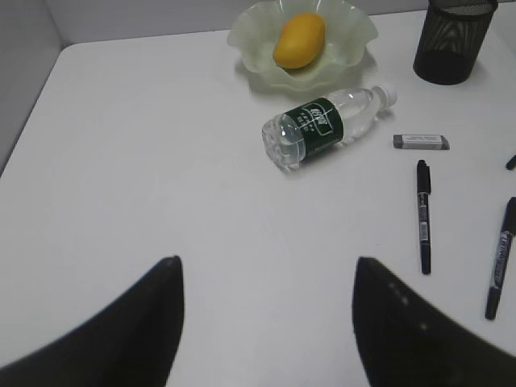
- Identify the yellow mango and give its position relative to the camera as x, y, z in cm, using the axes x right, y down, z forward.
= (5.9, -18.9, 55.6)
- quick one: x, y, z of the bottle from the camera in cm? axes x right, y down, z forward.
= (9.4, -7.2, 44.9)
